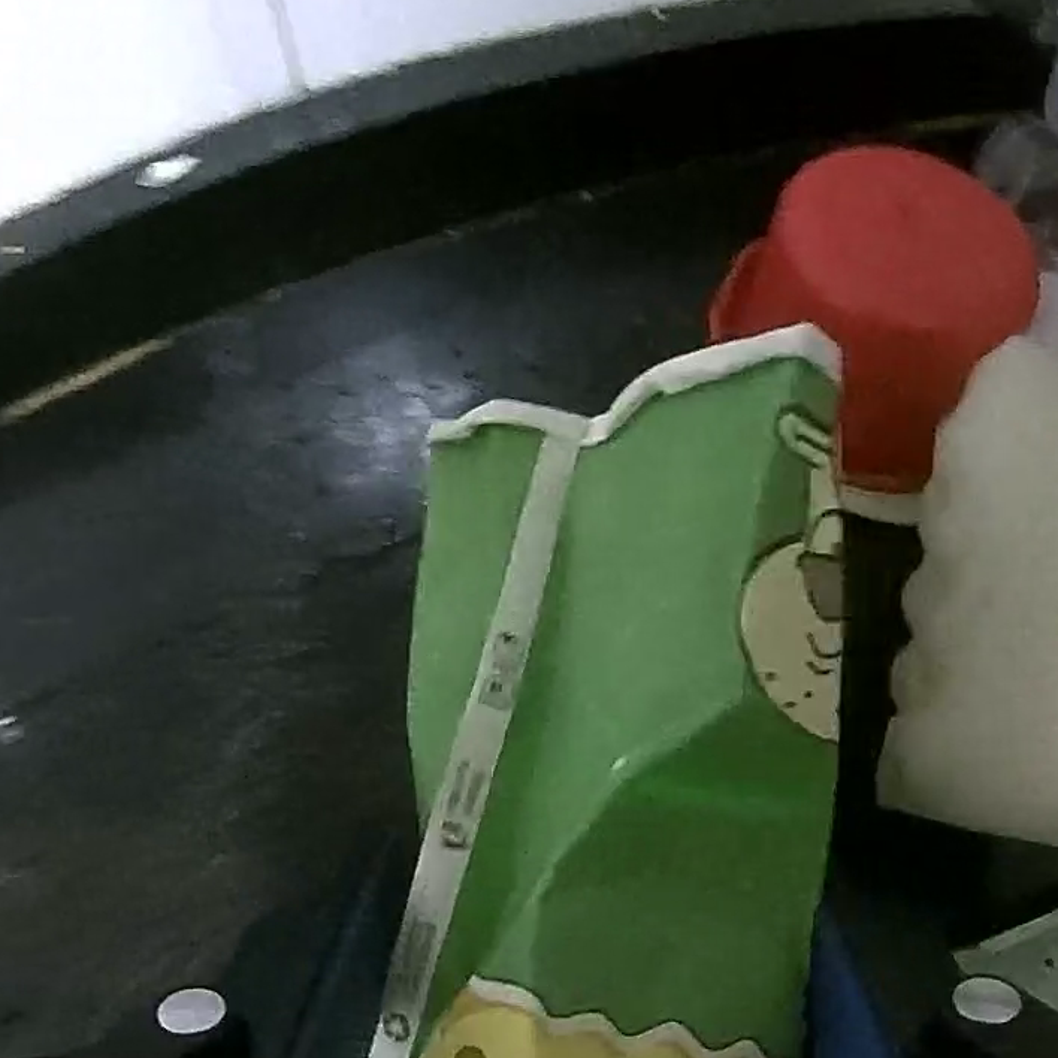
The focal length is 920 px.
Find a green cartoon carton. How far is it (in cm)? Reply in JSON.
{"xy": [605, 906], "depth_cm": 8.6}
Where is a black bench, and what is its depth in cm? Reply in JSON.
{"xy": [8, 682], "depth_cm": 16.3}
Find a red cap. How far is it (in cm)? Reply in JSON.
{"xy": [889, 293], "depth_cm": 14.3}
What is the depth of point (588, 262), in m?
0.199
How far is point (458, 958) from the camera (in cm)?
9.1
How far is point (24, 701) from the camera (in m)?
0.161
